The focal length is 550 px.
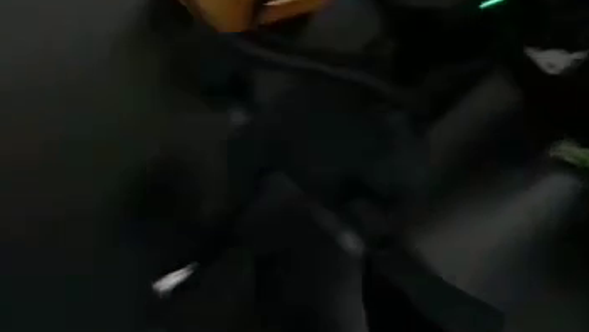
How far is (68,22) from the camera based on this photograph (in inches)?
14.53

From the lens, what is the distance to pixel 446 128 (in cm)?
48.0

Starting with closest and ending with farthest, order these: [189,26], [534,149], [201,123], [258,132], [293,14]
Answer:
[258,132] → [201,123] → [189,26] → [293,14] → [534,149]

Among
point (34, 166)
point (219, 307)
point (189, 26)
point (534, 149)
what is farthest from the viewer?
point (534, 149)

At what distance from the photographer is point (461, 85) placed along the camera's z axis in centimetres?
27.9

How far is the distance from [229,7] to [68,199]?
0.601 ft

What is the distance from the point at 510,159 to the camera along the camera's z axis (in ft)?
1.62

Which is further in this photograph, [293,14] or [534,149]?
[534,149]

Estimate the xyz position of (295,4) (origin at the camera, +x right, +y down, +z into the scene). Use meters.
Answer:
(0.000, -0.130, 0.445)

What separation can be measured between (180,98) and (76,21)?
92 millimetres

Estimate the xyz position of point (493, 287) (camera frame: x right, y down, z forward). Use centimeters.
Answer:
(14.3, 8.8, 40.1)

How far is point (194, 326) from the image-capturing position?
0.233 feet

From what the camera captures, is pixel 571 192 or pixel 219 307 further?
pixel 571 192

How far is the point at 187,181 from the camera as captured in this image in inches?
13.37

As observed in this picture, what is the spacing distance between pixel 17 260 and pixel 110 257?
0.05m

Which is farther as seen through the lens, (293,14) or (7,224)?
(293,14)

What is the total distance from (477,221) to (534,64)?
0.753 feet

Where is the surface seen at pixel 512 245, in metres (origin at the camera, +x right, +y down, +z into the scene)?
(0.168, 0.062, 0.433)

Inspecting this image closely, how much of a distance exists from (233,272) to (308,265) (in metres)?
0.25

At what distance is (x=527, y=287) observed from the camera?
16.33 inches

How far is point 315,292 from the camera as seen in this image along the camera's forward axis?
1.095 feet

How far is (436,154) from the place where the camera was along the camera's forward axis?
456mm

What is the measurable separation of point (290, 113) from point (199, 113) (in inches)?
5.15
